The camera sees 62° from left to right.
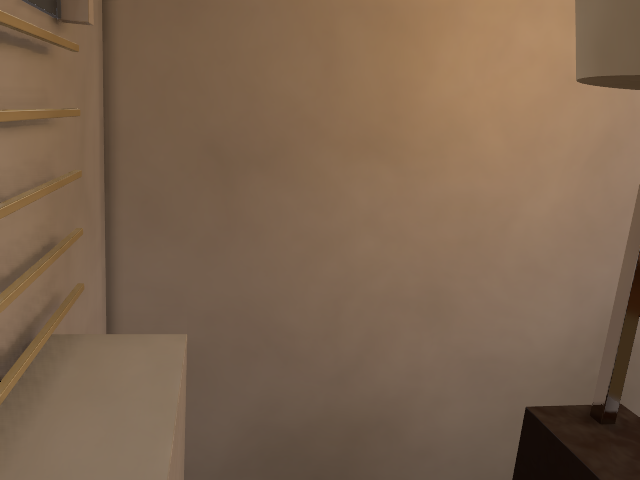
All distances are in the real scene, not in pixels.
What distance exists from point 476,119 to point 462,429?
3.127 feet

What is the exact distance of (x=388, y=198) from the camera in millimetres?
1462

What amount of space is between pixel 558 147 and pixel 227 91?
930mm

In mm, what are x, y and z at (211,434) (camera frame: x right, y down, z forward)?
(-310, 556, 1534)

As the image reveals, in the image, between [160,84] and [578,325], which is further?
[578,325]

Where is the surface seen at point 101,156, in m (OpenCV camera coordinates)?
(-0.519, -0.198, 1.274)

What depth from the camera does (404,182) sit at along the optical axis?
4.787 feet

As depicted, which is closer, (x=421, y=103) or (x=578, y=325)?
(x=421, y=103)

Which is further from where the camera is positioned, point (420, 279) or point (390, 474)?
point (390, 474)

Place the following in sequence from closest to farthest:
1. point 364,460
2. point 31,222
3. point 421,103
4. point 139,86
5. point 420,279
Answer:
point 31,222, point 139,86, point 421,103, point 420,279, point 364,460

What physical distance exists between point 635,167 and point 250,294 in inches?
46.47

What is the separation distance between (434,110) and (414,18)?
0.236 meters

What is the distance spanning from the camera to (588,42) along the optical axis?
0.798 meters

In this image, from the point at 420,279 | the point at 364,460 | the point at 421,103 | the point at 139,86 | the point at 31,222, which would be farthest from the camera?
the point at 364,460

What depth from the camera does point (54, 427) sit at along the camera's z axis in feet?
1.973

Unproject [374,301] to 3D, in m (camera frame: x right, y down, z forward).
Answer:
(0.155, 0.175, 1.528)

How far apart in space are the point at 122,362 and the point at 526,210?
1204 mm

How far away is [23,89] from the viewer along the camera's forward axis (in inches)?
29.43

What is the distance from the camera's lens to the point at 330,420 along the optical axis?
1594 millimetres

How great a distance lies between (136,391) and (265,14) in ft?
3.147

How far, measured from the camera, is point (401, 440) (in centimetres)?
165.7

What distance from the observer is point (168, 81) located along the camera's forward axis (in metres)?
1.289

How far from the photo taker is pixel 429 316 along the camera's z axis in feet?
5.156
